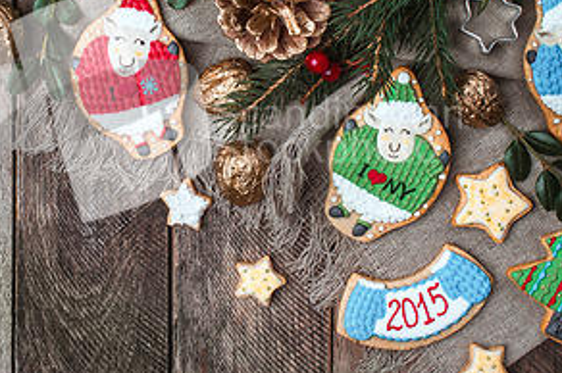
The gingerbread cookie at <387, 162> width in millimetres? Number only.
74
To grasp the star cookie at <489, 202>, what opening width is needed in millimetres? Number only.
47
How long is the gingerbread cookie at <387, 162> in millimetres? Number only.
111
Tell me the distance from the camera to the star cookie at <489, 202>. Report lengths in millimetres. Number only.
530
